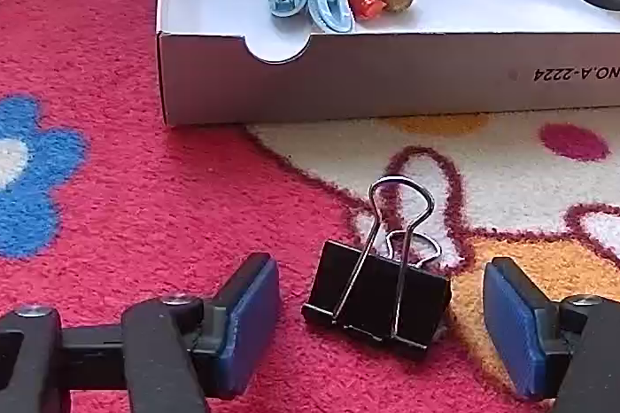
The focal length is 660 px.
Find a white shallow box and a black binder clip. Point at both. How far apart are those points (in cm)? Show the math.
White shallow box: at (494, 33), depth ≈ 21.8 cm
Black binder clip: at (386, 301), depth ≈ 15.8 cm
Gap across the image ≈ 8.1 cm
Depth gap = 21.8 − 15.8 = 6.0 cm
Distance = √(gap across the image² + depth gap²) = √(8.1² + 6.0²) = 10.1 cm
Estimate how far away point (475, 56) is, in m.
0.222
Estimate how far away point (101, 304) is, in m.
0.154
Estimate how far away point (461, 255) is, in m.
0.183
